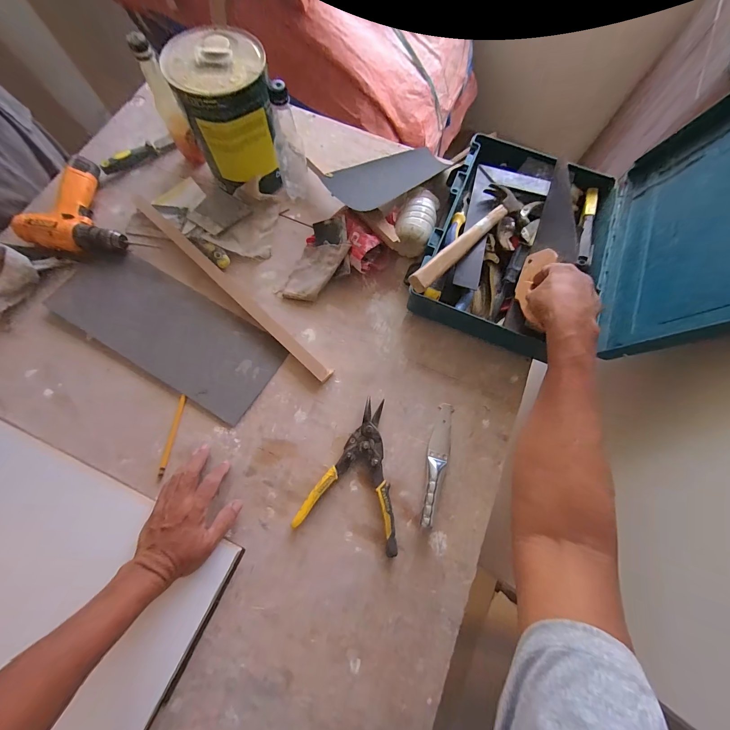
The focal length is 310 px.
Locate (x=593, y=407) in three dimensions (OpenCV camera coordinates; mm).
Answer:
(240, 45, 325)

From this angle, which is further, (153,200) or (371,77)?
(371,77)

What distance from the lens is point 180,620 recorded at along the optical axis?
41.2cm

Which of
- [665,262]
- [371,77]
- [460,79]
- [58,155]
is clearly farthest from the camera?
[460,79]

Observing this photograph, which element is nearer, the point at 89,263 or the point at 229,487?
the point at 229,487

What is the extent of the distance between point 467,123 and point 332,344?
5.350 feet

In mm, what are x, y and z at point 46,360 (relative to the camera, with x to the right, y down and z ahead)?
(-567, -8, 548)

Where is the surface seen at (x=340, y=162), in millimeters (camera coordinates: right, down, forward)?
(-57, -470, 718)

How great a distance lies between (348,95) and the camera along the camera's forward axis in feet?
3.374

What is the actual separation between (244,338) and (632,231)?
71.7cm

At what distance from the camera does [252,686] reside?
422mm

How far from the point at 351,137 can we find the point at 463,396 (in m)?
0.650

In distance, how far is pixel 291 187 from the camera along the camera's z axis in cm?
63.9

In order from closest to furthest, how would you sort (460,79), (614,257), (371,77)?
(614,257), (371,77), (460,79)

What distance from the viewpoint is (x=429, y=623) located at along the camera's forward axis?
454 millimetres

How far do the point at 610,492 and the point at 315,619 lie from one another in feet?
1.399

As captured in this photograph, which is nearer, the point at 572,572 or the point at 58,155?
the point at 572,572

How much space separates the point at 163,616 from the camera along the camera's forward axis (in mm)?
408

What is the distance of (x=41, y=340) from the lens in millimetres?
559

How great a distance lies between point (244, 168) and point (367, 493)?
0.649 m

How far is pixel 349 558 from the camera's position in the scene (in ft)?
1.562

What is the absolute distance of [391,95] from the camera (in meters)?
1.077

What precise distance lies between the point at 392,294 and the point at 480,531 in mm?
441
